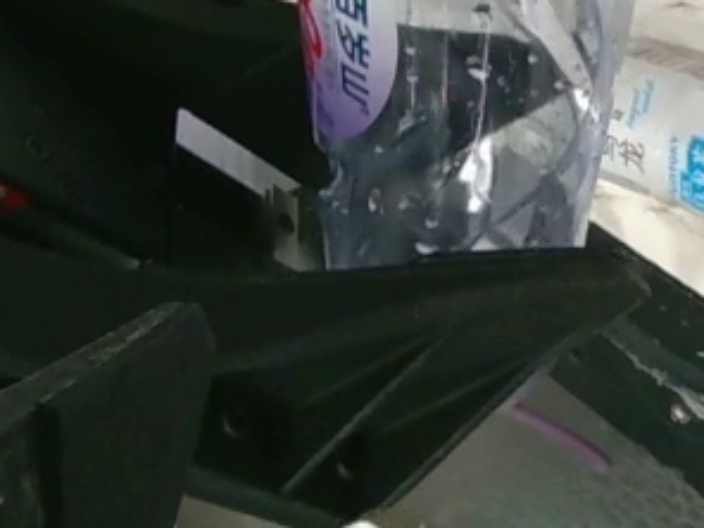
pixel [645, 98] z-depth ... 41.6 centimetres
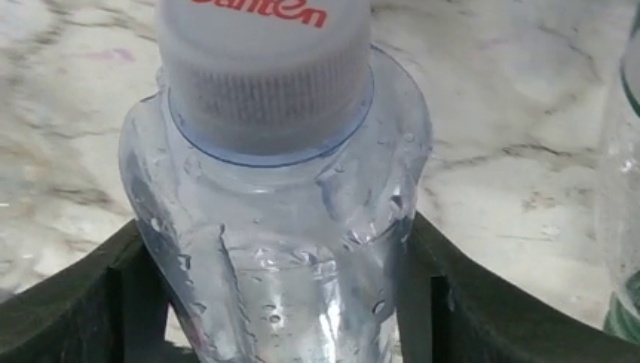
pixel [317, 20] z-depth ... 8.8 centimetres
